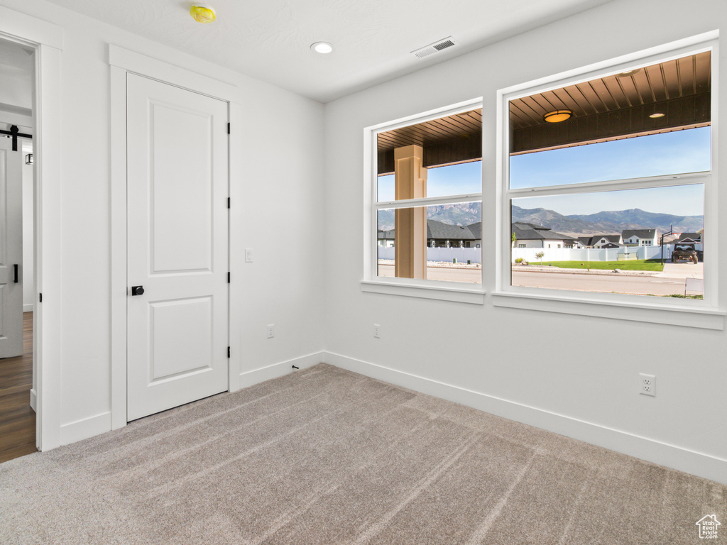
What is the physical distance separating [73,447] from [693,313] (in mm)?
3548

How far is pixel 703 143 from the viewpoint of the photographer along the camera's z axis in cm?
209

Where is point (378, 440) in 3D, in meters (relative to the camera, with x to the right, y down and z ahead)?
(0.09, 1.04, 2.40)

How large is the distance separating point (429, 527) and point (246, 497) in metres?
0.86

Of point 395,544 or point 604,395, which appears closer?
point 395,544

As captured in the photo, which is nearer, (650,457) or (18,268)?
(650,457)

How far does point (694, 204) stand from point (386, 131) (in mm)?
2285

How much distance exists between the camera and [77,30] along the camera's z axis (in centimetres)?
230

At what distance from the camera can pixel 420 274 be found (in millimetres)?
3334

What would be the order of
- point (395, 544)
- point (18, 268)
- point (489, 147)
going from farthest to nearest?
1. point (18, 268)
2. point (489, 147)
3. point (395, 544)

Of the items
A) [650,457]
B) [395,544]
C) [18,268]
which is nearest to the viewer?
[395,544]

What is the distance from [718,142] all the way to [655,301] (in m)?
0.88

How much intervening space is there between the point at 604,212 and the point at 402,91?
182 cm

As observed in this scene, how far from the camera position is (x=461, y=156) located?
304cm

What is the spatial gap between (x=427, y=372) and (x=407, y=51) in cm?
244

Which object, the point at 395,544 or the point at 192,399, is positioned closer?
the point at 395,544

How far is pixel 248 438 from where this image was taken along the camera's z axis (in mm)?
2396

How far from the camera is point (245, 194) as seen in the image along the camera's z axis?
3209 millimetres

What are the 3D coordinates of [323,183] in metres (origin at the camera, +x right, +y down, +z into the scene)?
(-0.40, -0.90, 3.88)

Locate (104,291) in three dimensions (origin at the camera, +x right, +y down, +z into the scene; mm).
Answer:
(-1656, 120, 2473)

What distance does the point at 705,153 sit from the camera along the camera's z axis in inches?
82.0

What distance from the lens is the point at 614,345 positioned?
7.49 ft

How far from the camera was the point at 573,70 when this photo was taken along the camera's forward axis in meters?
2.37
